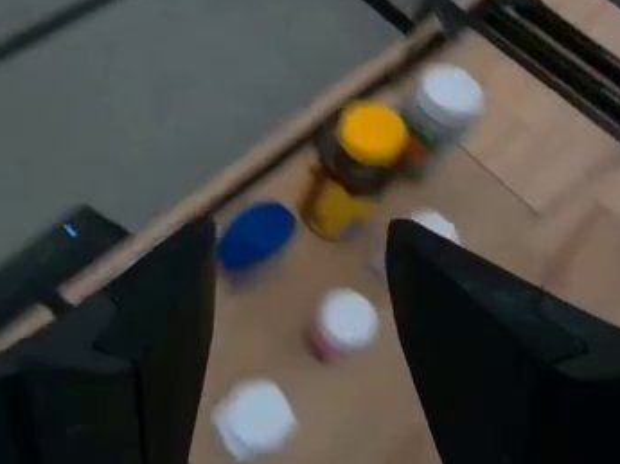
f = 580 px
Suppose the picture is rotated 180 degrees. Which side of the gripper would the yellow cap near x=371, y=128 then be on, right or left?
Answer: left
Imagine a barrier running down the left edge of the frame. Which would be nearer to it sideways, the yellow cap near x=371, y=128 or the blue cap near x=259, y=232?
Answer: the blue cap
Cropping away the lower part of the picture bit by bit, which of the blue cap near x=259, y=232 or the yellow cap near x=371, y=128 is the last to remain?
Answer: the yellow cap
